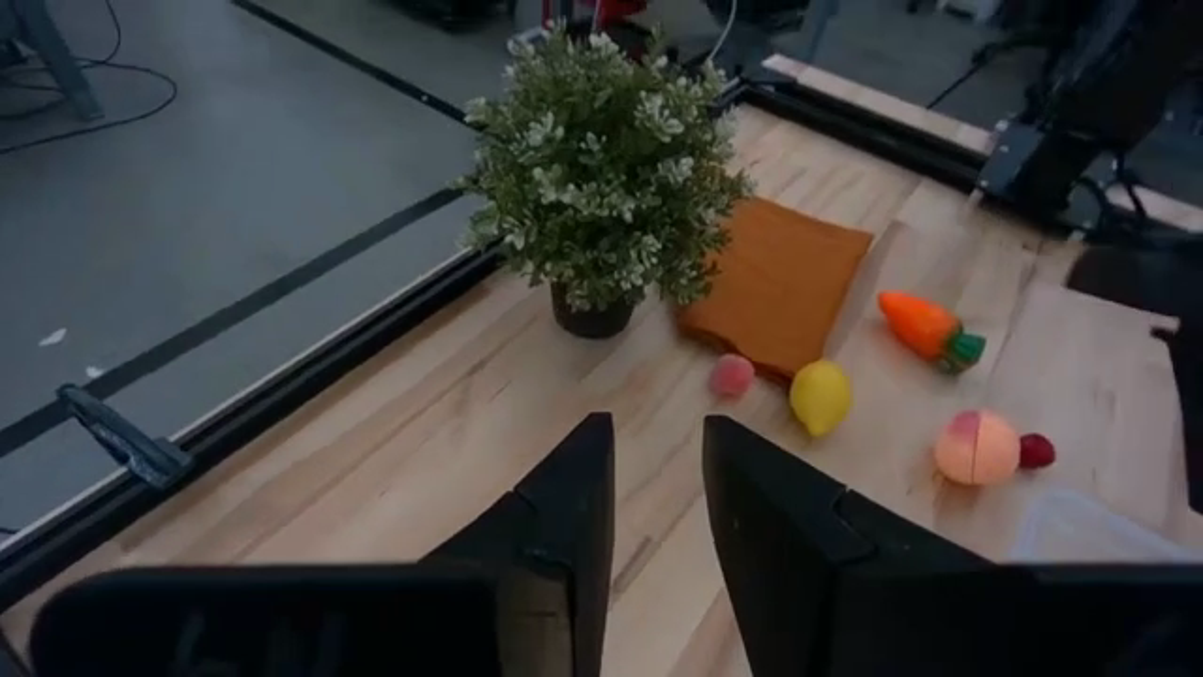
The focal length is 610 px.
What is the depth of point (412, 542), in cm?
36.8
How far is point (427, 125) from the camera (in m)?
2.387
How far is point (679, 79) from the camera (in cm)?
35.3
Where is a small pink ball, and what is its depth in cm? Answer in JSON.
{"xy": [734, 375], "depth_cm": 45.8}
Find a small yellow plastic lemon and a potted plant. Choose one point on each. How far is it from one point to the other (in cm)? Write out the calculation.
Small yellow plastic lemon: pixel (820, 388), depth ≈ 43.3 cm
Potted plant: pixel (604, 179), depth ≈ 35.4 cm
Gap across the image ≈ 20.0 cm
Depth gap = 43.3 − 35.4 = 7.9 cm
Straight-line distance = √(gap across the image² + depth gap²) = √(20.0² + 7.9²) = 21.5 cm
